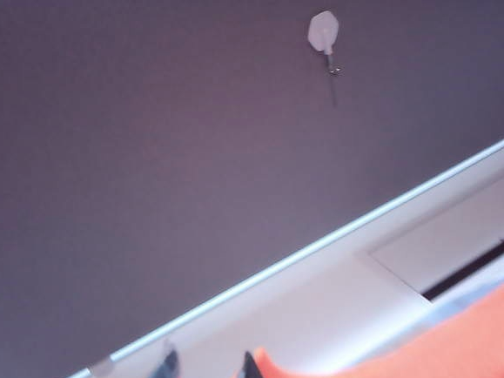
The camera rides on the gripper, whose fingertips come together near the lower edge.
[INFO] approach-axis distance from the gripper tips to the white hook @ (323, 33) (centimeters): 31
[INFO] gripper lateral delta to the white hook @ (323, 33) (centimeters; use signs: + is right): +7
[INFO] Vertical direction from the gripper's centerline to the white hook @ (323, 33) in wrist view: up
